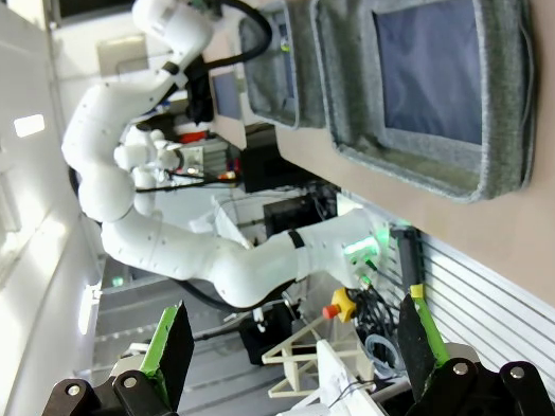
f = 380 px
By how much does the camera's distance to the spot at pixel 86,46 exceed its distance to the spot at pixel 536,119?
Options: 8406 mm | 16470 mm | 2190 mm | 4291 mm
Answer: 4291 mm
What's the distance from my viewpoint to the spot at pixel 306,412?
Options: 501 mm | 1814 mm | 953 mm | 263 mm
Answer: 953 mm
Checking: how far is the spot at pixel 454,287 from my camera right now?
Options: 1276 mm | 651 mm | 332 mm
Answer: 651 mm
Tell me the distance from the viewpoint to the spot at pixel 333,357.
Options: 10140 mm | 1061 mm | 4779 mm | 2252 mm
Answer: 1061 mm
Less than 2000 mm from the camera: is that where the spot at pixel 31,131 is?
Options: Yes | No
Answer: No
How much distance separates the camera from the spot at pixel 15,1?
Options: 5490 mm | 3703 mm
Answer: 3703 mm
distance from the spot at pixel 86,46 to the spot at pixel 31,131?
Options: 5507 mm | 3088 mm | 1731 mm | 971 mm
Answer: 1731 mm
